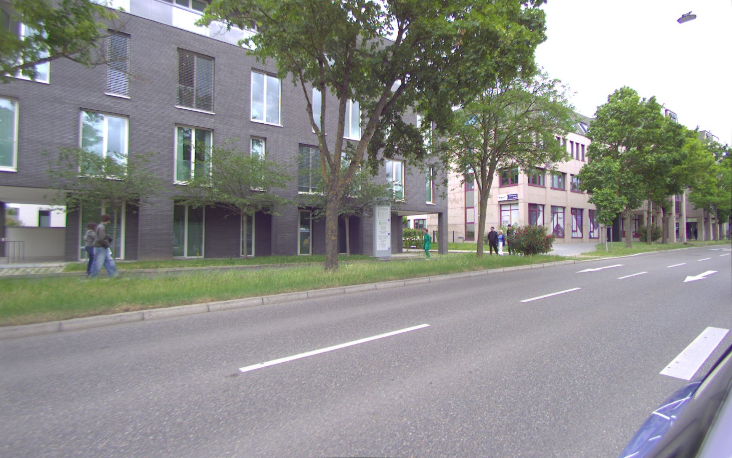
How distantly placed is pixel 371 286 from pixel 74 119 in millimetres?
14436

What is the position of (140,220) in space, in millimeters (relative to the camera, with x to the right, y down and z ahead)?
(-9602, -172, 16500)

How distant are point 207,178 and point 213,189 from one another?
4.79ft

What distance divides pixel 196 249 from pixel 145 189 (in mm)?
5842

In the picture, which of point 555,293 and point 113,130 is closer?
point 555,293

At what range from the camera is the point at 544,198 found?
3499 centimetres

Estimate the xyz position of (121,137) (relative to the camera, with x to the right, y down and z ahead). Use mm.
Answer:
(-10474, -3658, 16547)

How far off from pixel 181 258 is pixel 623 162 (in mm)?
28527

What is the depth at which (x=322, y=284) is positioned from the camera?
8.73m

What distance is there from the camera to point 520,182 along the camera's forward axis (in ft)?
110

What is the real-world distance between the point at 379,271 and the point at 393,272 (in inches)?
18.4

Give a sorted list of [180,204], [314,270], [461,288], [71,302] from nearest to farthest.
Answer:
[71,302]
[461,288]
[314,270]
[180,204]

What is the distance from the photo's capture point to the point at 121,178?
43.7ft

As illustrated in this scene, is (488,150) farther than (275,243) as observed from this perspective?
No

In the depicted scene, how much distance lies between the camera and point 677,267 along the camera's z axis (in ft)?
47.0

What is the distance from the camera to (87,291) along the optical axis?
7.61 metres

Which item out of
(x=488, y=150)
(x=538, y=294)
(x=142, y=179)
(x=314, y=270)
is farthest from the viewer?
(x=488, y=150)

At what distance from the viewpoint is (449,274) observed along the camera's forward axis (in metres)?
11.2

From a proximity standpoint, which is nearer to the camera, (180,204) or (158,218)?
(158,218)

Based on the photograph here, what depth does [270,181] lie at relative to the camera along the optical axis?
1667 cm

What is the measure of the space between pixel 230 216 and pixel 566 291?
53.3 ft

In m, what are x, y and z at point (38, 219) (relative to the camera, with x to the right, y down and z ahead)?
(-23.55, -0.39, 27.60)

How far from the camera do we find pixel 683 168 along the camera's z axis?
2996 centimetres
